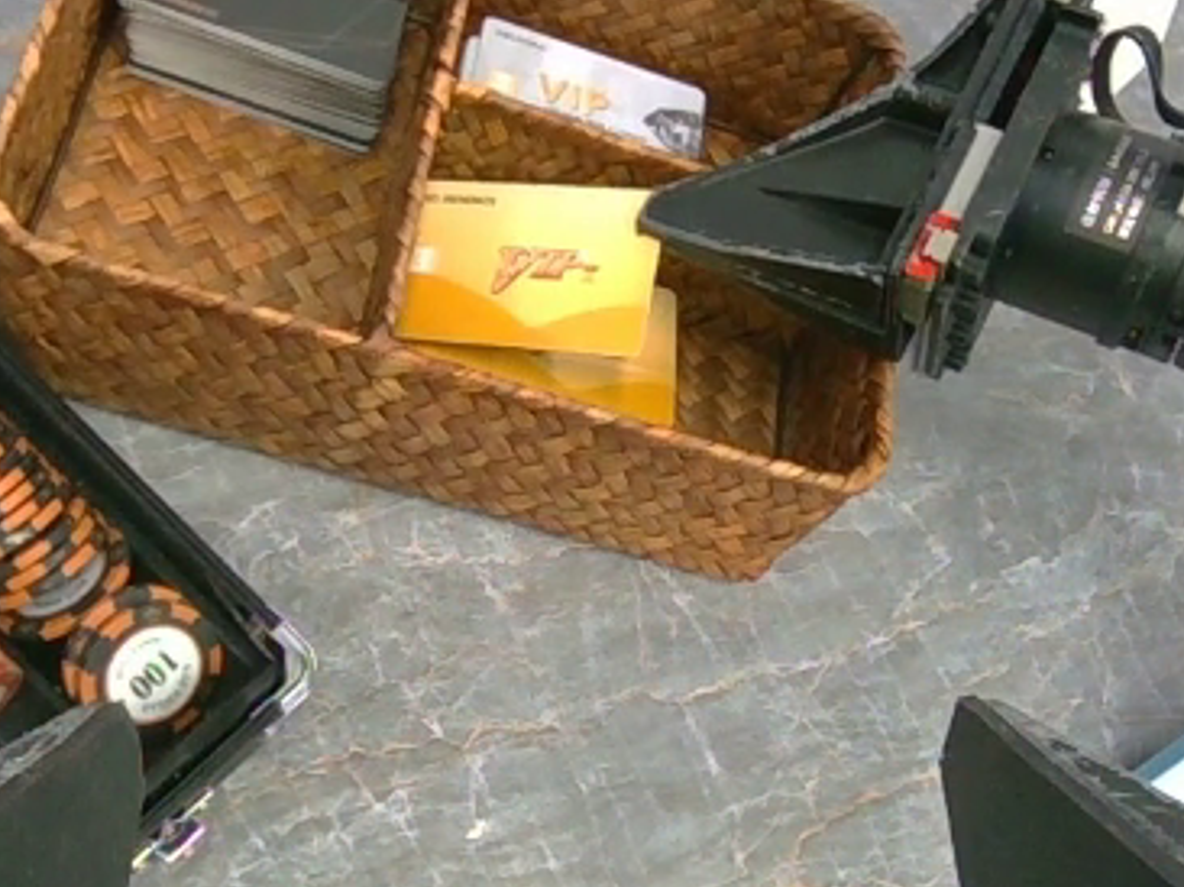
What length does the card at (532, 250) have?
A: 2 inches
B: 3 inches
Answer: B
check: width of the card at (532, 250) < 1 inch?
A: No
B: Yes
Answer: A
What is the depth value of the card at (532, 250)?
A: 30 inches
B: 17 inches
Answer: B
